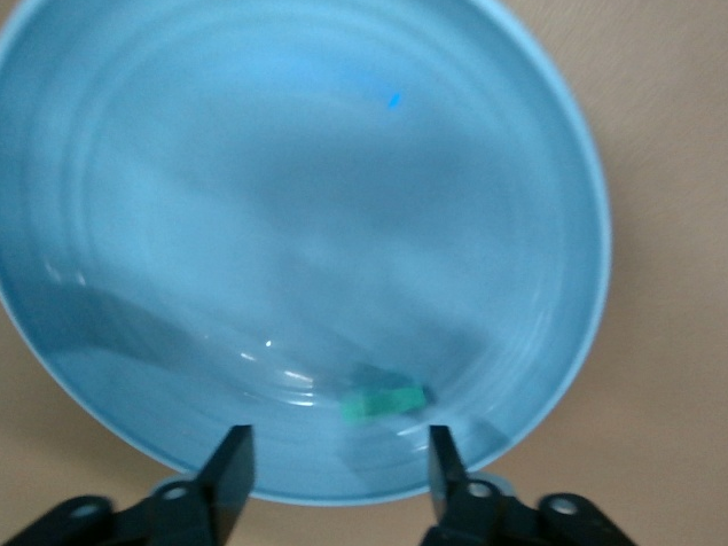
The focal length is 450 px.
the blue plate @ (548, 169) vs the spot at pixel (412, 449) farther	The spot at pixel (412, 449)
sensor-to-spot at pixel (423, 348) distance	17 cm
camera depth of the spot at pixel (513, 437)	16 cm
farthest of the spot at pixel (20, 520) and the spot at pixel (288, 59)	The spot at pixel (20, 520)
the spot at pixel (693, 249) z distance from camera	15 cm
